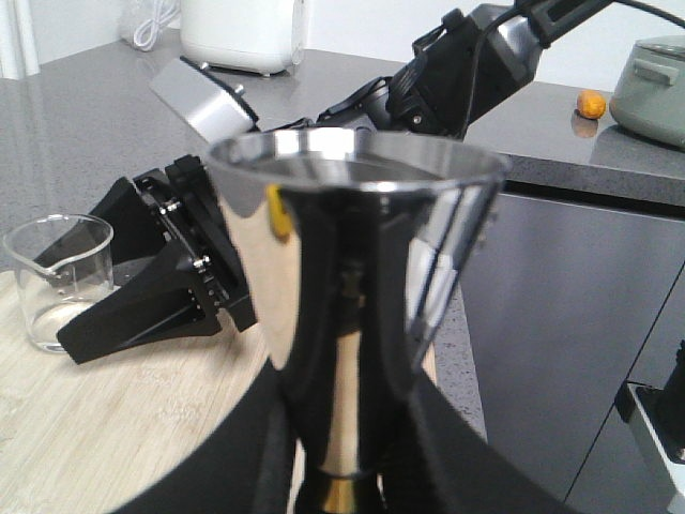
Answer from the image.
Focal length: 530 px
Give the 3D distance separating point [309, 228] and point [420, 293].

Around 1.9 centimeters.

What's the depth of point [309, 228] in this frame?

Maybe 6.4 centimeters.

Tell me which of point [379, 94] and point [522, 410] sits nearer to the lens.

Point [379, 94], it seems.

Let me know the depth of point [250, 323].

Estimated at 26.8 centimeters.

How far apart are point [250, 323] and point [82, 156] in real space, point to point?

Around 38.5 centimeters.

